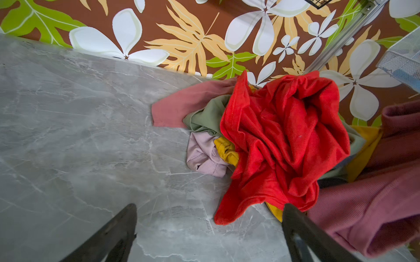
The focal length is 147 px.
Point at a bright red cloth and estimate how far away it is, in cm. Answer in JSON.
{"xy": [283, 141], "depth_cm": 22.4}
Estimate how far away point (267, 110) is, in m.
0.25
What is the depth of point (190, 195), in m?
0.25
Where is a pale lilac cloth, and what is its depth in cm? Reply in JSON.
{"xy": [204, 157], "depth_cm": 29.4}
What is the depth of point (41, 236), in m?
0.16
